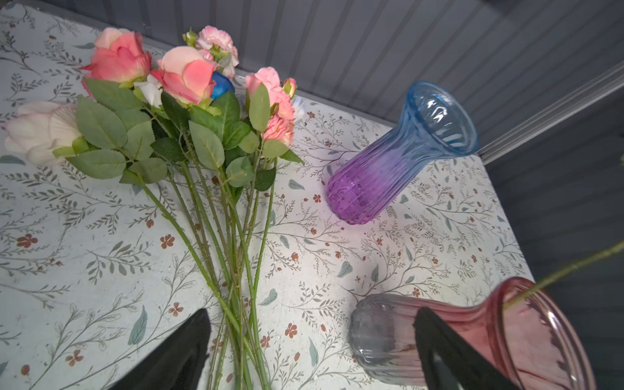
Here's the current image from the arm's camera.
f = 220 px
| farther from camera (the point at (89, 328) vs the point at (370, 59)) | The point at (370, 59). |
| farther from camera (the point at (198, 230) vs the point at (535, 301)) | The point at (198, 230). |
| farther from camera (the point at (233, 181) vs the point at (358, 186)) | The point at (358, 186). |
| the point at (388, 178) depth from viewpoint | 301 mm. |
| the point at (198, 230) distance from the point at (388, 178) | 273 mm. |
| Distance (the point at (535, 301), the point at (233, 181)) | 332 mm. |
